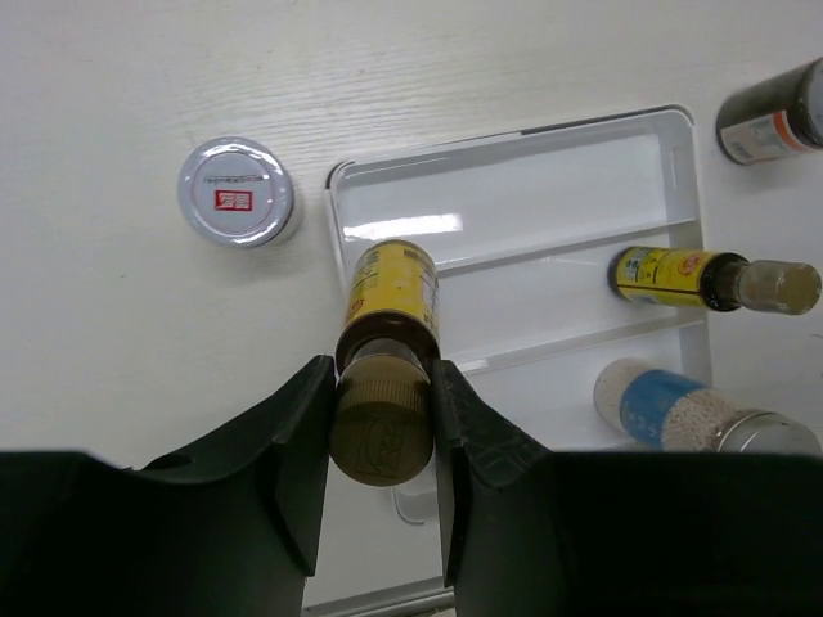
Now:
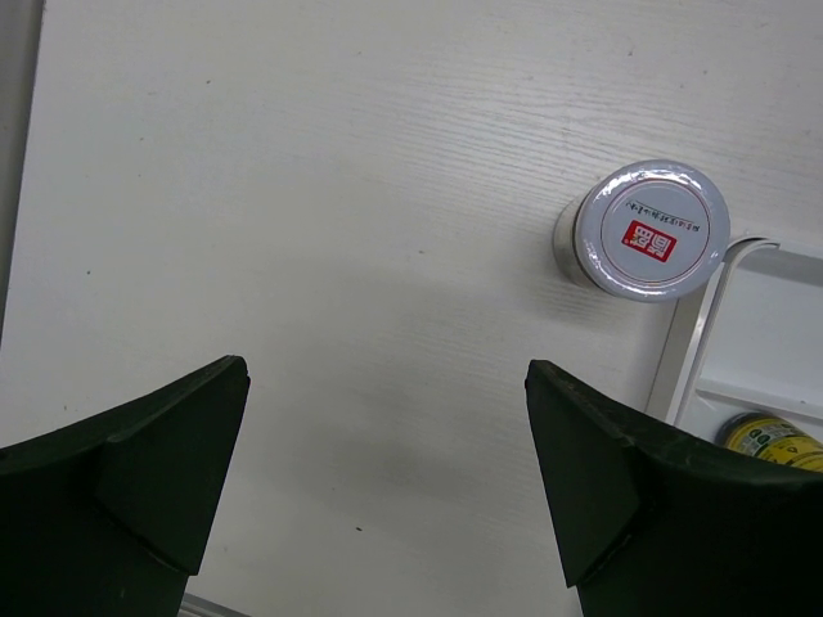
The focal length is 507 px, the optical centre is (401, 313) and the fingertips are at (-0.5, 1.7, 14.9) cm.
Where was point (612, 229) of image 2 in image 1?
[205, 203]
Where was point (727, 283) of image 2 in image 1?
[335, 203]
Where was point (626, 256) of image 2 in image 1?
[223, 218]
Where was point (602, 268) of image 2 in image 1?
[212, 233]
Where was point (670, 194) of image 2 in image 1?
[231, 161]
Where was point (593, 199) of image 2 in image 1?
[181, 187]
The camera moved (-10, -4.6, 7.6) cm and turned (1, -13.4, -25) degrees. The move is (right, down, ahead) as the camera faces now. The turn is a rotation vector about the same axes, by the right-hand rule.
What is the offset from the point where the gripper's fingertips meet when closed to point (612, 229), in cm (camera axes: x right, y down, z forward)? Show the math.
In image 1: (205, 203)
Lens distortion: small
Without the rotation = (205, 203) rotated by (-1, 13.4, 25) degrees = (387, 173)
Parallax in x = 387 - 612 = -225 px
Pixels from centre = 387 - 401 = -14 px
Depth = (focal length * move right - pixels from centre * move ahead) / parallax = (507 * (-10) - (-14) * 7.6) / (-225) = (-5070 - (-106.4)) / (-225) = -4963.6 / (-225) = 22.1 cm
Right of the camera = (x - centre x) * depth / focal length = (612 - 401) * 22.1 / 507 = 9.2 cm
Down from the camera = (y - centre y) * depth / focal length = (229 - 313) * 22.1 / 507 = -3.7 cm
Offset = (right, down, depth) - fingertips = (9.2, -3.7, 22.1) - (-0.5, 1.7, 14.9) = (9.7, -5.4, 7.2) cm
Would the fingertips close on that exact spot? no
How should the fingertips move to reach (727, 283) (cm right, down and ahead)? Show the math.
In image 1: (335, 203)
Lens distortion: small
Without the rotation = (335, 203) rotated by (-1, 13.4, 25) degrees = (502, 219)
Parallax in x = 502 - 727 = -225 px
Pixels from centre = 502 - 401 = 101 px
Depth = (focal length * move right - pixels from centre * move ahead) / parallax = (507 * (-10) - 101 * 7.6) / (-225) = (-5070 - 767.6) / (-225) = -5837.6 / (-225) = 25.9 cm
Right of the camera: about 16.8 cm
Down from the camera: about -1.6 cm
Offset = (right, down, depth) - fingertips = (16.8, -1.6, 25.9) - (-0.5, 1.7, 14.9) = (17.3, -3.3, 11.0) cm
Would the fingertips close on that exact spot? no
